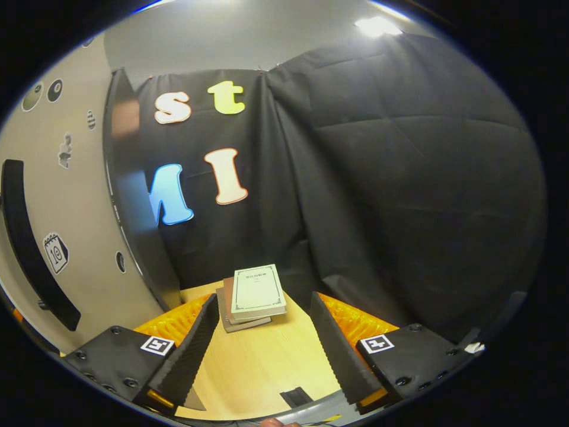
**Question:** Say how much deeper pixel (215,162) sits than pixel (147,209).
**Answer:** 360 millimeters behind.

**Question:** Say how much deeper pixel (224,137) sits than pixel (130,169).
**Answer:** 507 millimeters behind.

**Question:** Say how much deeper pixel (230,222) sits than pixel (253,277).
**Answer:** 253 millimeters behind.

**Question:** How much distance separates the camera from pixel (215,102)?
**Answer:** Close to 826 millimeters.

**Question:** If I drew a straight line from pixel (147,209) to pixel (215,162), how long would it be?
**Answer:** Approximately 463 millimeters.

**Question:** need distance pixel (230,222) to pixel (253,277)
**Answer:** roughly 371 millimeters

